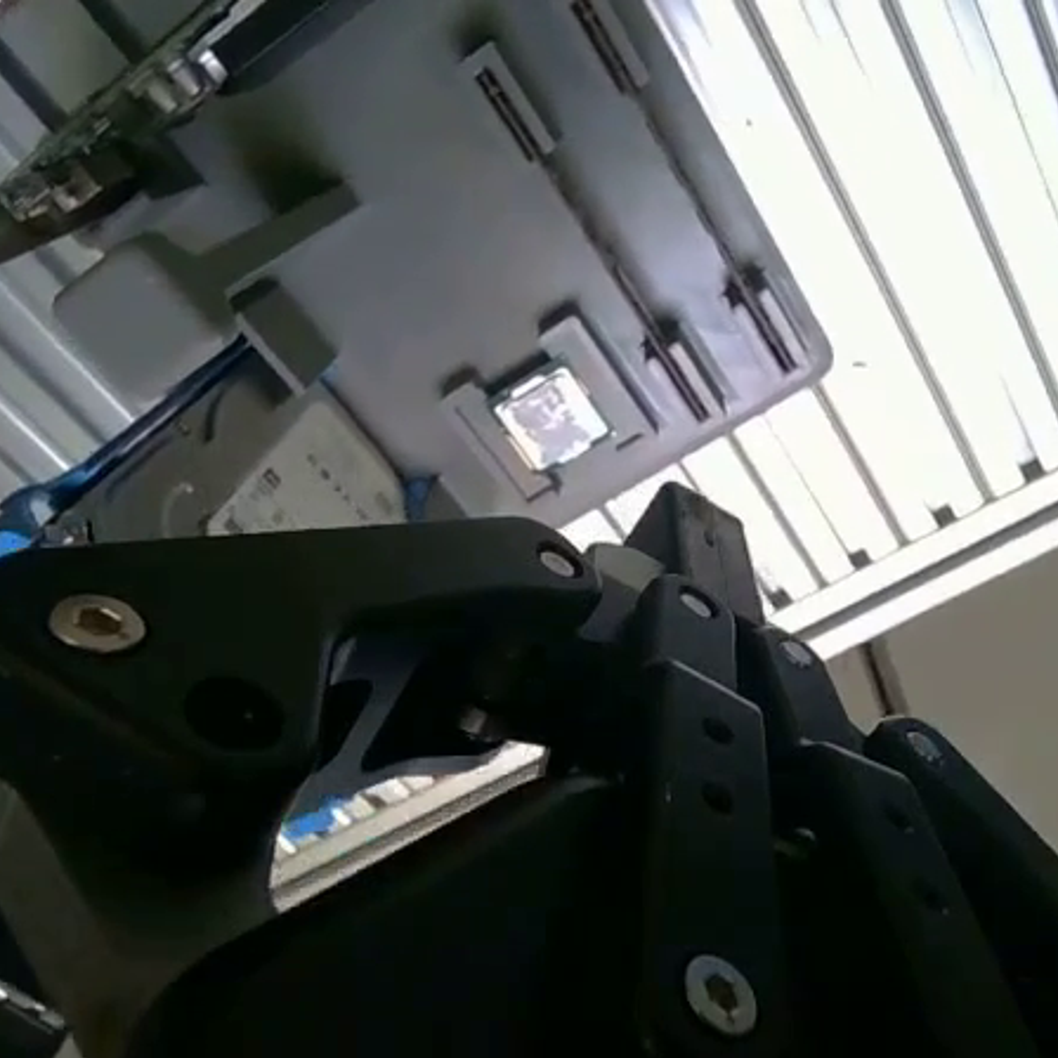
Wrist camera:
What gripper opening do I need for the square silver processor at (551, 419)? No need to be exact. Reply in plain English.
The square silver processor at (551, 419) is roughly 4 centimeters across.
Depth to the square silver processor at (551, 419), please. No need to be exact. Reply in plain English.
The square silver processor at (551, 419) sits 35 centimeters from the camera.
